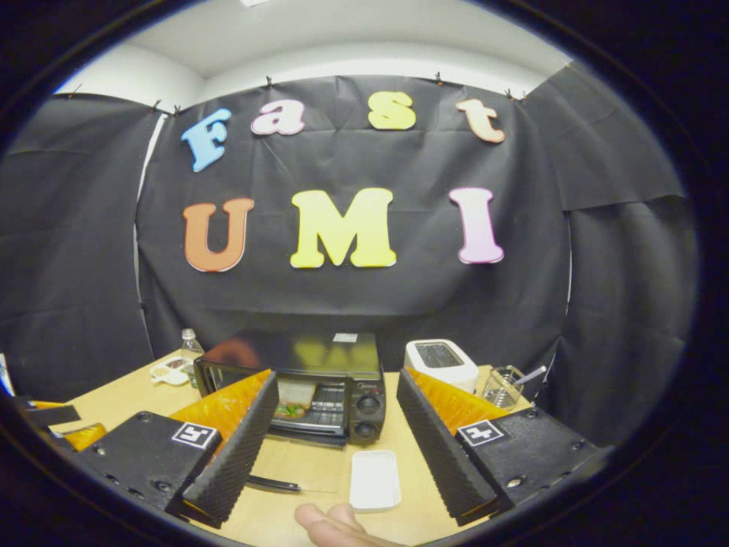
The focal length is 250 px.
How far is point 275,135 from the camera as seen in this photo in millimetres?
802

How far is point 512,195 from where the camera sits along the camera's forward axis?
0.760 metres

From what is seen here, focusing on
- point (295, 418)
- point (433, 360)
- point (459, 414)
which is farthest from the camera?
point (433, 360)

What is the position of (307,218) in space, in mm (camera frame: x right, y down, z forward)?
(-198, -222, 821)

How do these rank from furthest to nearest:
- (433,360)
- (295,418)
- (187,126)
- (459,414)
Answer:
1. (187,126)
2. (433,360)
3. (295,418)
4. (459,414)

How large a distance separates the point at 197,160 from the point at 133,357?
103.6cm

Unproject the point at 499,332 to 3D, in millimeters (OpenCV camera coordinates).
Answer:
(511, 239, 787)

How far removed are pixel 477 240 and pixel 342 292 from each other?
0.508 meters

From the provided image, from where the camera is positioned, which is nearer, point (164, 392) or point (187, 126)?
point (164, 392)

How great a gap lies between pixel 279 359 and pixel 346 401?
15.3 cm

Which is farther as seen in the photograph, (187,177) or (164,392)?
(187,177)

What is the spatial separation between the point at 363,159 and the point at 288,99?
0.519 metres

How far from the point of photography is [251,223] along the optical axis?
0.810 meters

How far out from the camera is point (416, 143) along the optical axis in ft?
2.609

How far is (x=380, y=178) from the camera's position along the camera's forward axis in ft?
2.657

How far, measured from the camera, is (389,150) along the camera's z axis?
2.627ft

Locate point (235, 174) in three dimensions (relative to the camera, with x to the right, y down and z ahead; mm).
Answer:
(-497, -457, 795)

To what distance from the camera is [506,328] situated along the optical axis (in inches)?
30.89

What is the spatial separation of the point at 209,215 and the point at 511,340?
1.295m

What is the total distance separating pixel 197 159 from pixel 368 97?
797 millimetres

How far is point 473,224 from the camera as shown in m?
0.775

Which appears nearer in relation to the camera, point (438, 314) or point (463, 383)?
point (463, 383)

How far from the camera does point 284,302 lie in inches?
31.78
